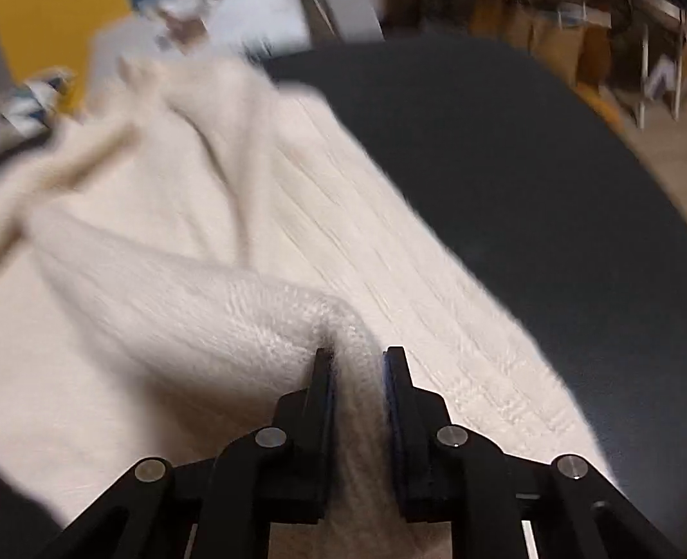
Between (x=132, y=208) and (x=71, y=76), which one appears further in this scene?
(x=71, y=76)

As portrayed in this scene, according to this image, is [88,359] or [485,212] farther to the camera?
[485,212]

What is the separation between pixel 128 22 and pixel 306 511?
898mm

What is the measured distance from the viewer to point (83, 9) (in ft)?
1.95

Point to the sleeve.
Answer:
(208, 306)

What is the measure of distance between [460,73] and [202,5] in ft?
1.84

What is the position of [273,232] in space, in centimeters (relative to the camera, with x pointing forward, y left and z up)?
(19.2, 3.5, 2.3)

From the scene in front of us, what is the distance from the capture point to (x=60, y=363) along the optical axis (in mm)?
182

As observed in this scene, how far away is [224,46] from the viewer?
576mm

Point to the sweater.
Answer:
[375, 242]

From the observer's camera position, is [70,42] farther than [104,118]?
Yes

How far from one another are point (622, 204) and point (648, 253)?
4.7cm

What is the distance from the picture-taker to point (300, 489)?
0.225 ft

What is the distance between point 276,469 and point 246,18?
738 mm

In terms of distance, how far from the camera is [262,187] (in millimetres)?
205

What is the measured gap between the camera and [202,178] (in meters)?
0.22

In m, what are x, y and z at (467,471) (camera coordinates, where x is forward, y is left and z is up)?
(0.068, -0.024, -0.038)

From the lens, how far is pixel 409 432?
0.270 ft

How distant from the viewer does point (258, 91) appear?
25.0 cm
